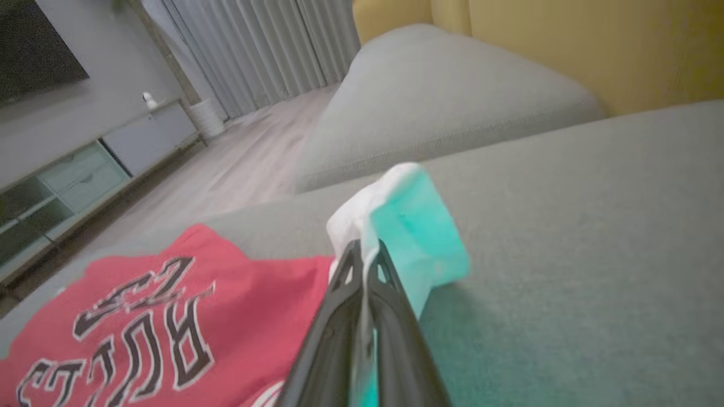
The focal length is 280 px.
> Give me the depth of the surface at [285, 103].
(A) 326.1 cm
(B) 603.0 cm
(A) 326.1 cm
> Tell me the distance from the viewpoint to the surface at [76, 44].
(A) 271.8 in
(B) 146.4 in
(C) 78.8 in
(C) 78.8 in
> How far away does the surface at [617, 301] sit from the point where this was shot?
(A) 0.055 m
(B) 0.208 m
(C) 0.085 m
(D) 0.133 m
(D) 0.133 m
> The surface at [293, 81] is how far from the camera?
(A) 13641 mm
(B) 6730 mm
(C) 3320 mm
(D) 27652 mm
(C) 3320 mm
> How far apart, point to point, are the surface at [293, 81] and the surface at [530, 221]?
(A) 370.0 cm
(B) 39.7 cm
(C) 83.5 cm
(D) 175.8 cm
(A) 370.0 cm
